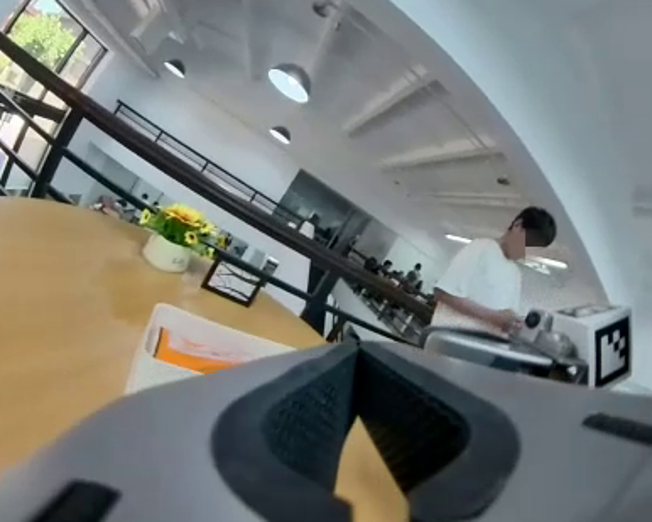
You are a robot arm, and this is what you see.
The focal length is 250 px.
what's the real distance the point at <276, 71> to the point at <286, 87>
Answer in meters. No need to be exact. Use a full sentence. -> The distance from the point at <276, 71> to the point at <286, 87> is 0.19 meters.
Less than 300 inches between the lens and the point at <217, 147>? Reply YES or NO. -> YES
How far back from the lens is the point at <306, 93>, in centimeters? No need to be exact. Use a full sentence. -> The range from the camera to the point at <306, 93> is 211 centimeters.
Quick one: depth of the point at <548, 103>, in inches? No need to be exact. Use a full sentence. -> Looking through the camera, the point at <548, 103> is about 43 inches away.
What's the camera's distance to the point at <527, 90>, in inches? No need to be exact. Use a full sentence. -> Looking through the camera, the point at <527, 90> is about 40 inches away.
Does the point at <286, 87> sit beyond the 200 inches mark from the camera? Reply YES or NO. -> NO
